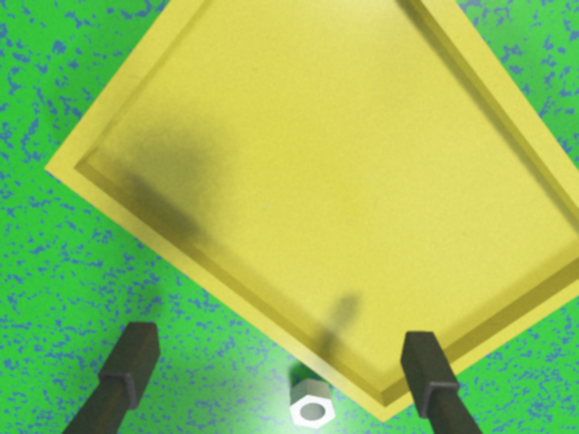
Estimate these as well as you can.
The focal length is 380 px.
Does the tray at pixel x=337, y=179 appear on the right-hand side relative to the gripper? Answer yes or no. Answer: Yes
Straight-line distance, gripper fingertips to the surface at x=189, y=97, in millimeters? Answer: 84 millimeters
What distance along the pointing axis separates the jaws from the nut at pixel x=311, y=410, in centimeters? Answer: 4.4 centimeters
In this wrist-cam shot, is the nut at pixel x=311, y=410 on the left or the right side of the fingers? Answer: Right
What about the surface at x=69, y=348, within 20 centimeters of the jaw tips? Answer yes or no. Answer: Yes
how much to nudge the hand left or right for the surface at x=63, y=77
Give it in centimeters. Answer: 7.3 centimeters left
